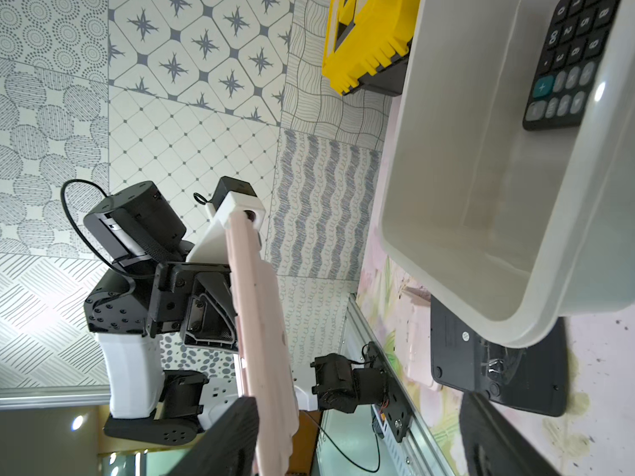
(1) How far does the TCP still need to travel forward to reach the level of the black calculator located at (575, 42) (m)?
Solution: Approximately 0.241m.
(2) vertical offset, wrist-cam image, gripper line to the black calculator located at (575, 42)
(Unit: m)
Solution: 0.127m up.
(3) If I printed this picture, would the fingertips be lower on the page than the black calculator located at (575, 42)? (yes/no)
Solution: Yes.
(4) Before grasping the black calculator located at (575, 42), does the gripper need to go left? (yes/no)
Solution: No.
